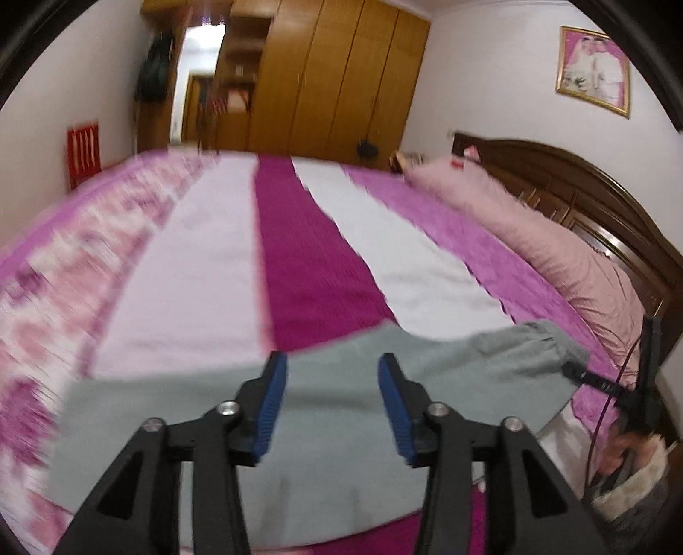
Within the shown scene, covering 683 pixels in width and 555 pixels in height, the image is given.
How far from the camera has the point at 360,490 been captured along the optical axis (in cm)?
15.9

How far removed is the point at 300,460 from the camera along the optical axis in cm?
17.5

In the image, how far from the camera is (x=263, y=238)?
46.8 centimetres

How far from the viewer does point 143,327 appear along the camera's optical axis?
243mm

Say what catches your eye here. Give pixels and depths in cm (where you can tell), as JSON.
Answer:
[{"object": "red chair", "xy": [83, 152]}, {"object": "grey pants", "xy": [341, 410], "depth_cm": 22.6}, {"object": "bed", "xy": [192, 273], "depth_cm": 33.8}, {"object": "wardrobe", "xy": [328, 77], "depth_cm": 195.7}]

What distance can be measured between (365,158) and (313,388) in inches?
112.70

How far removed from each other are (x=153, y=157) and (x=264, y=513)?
1414mm

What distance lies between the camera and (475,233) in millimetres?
860

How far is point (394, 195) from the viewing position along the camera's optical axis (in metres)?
1.042

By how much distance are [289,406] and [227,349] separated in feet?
0.302

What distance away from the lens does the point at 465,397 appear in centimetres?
26.4

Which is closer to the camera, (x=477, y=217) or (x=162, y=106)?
(x=477, y=217)

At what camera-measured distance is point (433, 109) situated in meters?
1.985

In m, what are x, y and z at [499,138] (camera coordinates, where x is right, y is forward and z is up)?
(1.223, 1.352, 1.122)

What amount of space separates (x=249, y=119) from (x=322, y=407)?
2.762 meters

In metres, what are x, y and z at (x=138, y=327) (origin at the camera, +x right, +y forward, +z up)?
(-0.219, 0.240, -0.039)

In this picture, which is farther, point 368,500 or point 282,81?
point 282,81
